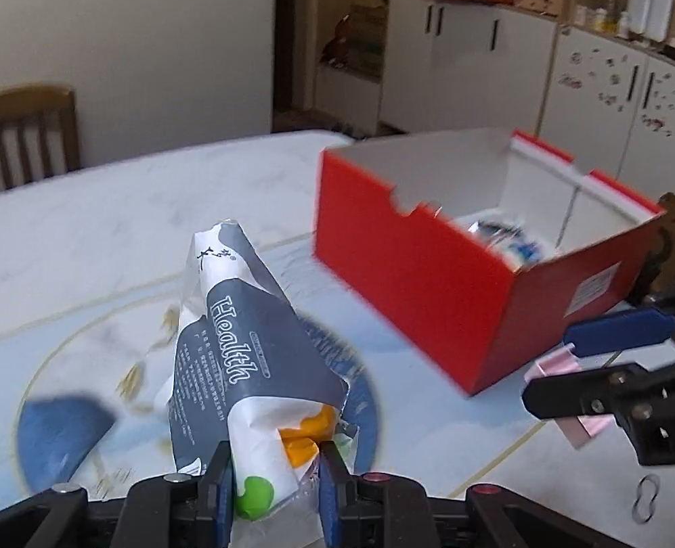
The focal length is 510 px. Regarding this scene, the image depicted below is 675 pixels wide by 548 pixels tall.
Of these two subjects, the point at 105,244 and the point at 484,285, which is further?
the point at 105,244

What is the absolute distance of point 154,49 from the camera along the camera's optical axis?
1.174 metres

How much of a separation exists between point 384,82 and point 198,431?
2831mm

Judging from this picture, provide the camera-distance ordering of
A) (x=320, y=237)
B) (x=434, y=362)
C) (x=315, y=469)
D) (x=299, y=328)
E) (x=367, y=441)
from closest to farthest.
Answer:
(x=315, y=469) → (x=299, y=328) → (x=367, y=441) → (x=434, y=362) → (x=320, y=237)

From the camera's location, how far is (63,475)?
0.838ft

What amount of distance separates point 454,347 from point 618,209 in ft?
0.917

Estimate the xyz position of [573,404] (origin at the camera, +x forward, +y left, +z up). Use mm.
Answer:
(173, -91, -46)

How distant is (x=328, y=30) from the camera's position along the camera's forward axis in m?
3.015

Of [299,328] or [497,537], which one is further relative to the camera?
[299,328]

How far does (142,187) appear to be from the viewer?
0.583m

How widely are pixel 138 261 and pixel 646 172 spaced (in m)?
1.928

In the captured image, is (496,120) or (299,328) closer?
(299,328)

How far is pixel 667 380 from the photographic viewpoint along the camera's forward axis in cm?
13.7

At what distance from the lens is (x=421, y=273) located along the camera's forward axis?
361mm

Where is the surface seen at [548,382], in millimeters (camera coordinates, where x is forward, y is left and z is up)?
(187, -85, -41)

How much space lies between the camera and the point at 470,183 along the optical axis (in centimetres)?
56.9

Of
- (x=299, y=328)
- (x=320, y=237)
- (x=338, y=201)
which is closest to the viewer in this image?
(x=299, y=328)

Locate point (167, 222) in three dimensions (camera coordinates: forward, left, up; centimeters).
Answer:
(51.7, 17.8, 5.7)

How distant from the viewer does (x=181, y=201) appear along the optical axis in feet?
1.832

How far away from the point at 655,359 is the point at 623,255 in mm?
110

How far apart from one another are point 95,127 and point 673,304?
1.308m

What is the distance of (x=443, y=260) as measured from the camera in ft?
1.110

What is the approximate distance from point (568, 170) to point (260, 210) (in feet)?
1.139
